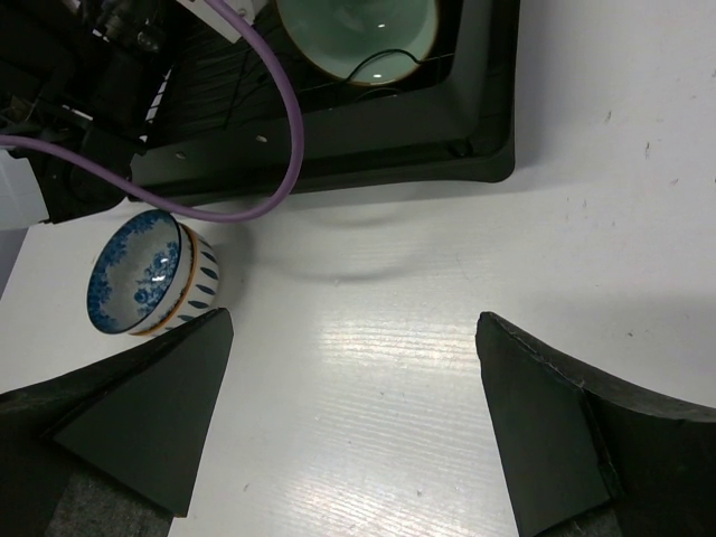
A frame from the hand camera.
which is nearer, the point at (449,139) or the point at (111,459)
The point at (111,459)
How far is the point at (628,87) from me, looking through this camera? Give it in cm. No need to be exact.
Approximately 30 cm
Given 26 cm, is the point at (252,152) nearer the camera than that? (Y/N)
N
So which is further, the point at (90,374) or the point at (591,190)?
The point at (591,190)
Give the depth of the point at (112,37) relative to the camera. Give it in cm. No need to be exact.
Approximately 31 cm
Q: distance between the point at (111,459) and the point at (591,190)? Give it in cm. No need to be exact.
Approximately 30 cm
